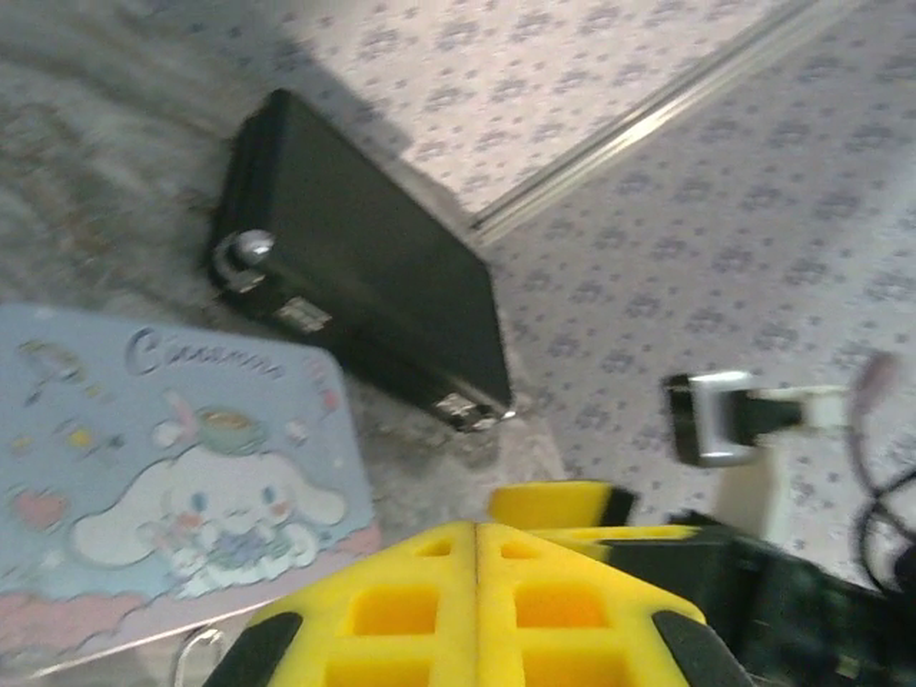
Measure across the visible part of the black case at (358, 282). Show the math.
True size ≈ 30.9 cm
Opposite edges: (229, 168), (506, 414)
Size in the image = √((506 - 229)² + (414 - 168)²) = 370 px
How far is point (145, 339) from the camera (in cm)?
24.3
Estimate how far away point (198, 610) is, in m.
0.211
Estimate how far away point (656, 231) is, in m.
0.796
